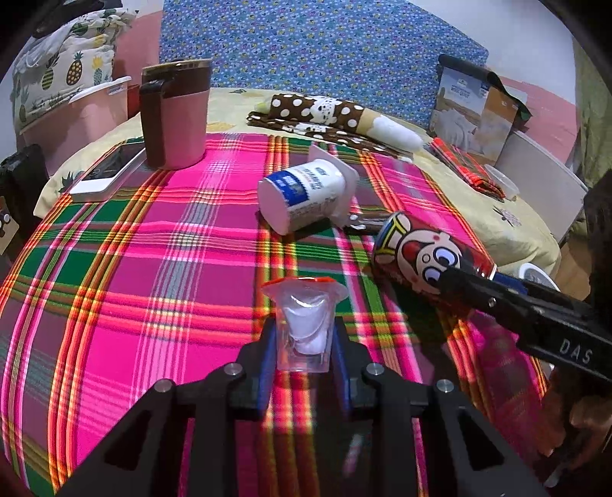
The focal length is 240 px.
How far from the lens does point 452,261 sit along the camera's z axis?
0.415 feet

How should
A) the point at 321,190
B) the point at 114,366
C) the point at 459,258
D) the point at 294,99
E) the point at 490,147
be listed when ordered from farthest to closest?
the point at 490,147 > the point at 294,99 > the point at 321,190 > the point at 459,258 > the point at 114,366

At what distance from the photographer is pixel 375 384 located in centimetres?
7.0

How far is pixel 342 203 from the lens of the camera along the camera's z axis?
0.19m

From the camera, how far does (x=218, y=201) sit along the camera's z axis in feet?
0.69

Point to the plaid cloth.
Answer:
(134,268)

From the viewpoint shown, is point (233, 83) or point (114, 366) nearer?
point (114, 366)

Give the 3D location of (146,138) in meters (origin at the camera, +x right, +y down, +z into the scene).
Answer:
(-0.155, -0.124, 0.171)

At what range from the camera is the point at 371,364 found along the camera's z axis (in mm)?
78

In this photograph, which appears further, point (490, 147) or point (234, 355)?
point (490, 147)

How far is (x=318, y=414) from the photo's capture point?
108 mm

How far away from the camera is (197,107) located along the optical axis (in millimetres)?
200

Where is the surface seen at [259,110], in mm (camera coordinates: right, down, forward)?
(-123, -436, 560)

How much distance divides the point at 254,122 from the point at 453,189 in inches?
24.33

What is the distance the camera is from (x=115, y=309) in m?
0.12

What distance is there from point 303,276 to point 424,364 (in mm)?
108

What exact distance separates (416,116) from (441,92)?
0.796ft

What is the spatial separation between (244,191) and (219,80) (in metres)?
1.22
